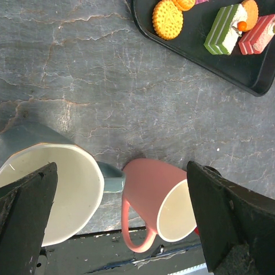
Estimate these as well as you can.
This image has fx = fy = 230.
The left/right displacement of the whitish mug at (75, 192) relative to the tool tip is 3.9cm to the left.
